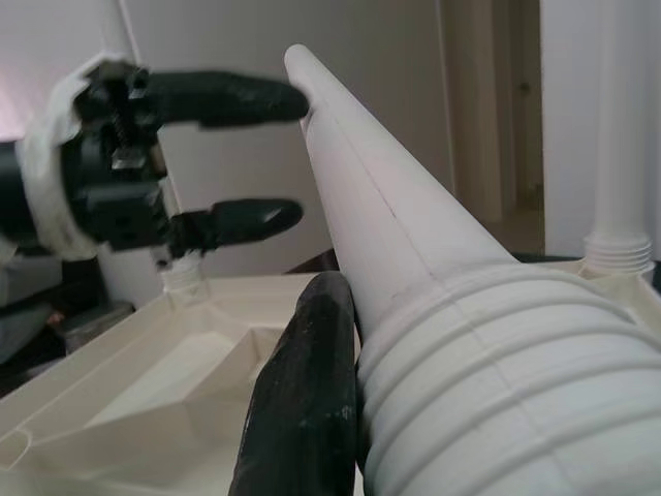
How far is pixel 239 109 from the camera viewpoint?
0.535ft

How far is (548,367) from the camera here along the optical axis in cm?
6.4

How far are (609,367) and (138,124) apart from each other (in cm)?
17.2

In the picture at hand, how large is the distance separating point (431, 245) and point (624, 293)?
1.124 feet

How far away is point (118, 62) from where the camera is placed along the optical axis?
0.17 meters

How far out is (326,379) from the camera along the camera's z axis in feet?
0.20

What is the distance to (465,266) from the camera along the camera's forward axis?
0.07 m

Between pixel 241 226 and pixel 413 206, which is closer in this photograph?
pixel 413 206

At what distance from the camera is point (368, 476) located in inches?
2.71

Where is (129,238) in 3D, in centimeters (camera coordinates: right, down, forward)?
(-8.6, -0.2, 17.8)

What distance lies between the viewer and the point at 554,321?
6.7 centimetres

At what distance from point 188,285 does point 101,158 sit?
0.34 metres

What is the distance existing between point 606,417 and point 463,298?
0.082ft

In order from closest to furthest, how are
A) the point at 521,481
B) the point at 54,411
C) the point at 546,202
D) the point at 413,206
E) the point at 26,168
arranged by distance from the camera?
the point at 521,481 → the point at 413,206 → the point at 26,168 → the point at 54,411 → the point at 546,202

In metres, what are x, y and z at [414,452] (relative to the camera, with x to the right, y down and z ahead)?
(0.013, 0.033, 0.067)

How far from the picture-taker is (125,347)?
42.3cm

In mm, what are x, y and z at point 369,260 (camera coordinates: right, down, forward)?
(7, 3, 81)

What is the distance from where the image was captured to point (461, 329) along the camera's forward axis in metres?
0.07

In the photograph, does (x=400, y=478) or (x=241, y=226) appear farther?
(x=241, y=226)

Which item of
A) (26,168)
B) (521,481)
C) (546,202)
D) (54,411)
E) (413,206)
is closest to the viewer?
(521,481)

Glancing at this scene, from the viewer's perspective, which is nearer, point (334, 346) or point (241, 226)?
point (334, 346)

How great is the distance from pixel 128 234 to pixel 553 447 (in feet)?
0.55
